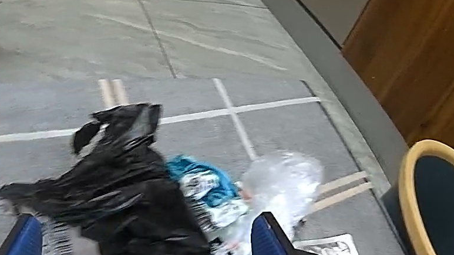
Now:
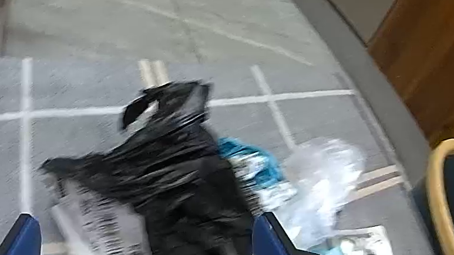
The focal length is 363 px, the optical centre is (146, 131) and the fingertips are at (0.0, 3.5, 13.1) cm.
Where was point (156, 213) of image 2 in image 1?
[103, 236]
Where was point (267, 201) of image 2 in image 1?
[219, 218]
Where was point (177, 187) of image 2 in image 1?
[122, 210]
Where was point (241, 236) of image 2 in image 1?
[193, 254]
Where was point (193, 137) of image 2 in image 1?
[140, 160]
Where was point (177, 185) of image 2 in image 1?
[123, 209]
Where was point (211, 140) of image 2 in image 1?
[159, 162]
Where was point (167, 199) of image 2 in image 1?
[115, 222]
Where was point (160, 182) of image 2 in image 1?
[105, 206]
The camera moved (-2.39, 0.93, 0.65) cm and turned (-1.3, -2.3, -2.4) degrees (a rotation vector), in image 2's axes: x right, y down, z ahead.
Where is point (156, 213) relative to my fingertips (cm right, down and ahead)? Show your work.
Same point in image 1: (103, 236)
Lens distortion: small
With the camera's turn undone = (103, 236) rotated by (1.3, 2.3, 2.4) degrees = (114, 225)
Shift in x = 114 - 156 = -42 px
Pixels from centre = 114 - 146 = -32 px
Depth = (focal length * move right - pixels from centre * move ahead) / shift = (363 * (-2.39) - (-32) * 0.65) / (-42) = (-867.57 - (-20.8)) / (-42) = -846.77 / (-42) = 20.2 cm
Right of the camera = (x - centre x) * depth / focal length = (156 - 146) * 20.2 / 363 = 0.6 cm
Down from the camera = (y - centre y) * depth / focal length = (213 - 131) * 20.2 / 363 = 4.6 cm
Offset = (right, down, depth) - fingertips = (0.6, 4.6, 20.2) - (0.0, 3.5, 13.1) = (0.6, 1.1, 7.1) cm
Between the fingers? no
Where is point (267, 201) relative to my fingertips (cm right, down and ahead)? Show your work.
Same point in image 1: (219, 218)
Lens distortion: too large to triangulate
Depth: about 22.6 cm
Right of the camera: about 7.9 cm
Down from the camera: about 4.6 cm
Offset = (right, down, depth) - fingertips = (7.9, 4.6, 22.6) - (0.0, 3.5, 13.1) = (7.9, 1.1, 9.5) cm
Between the fingers? no
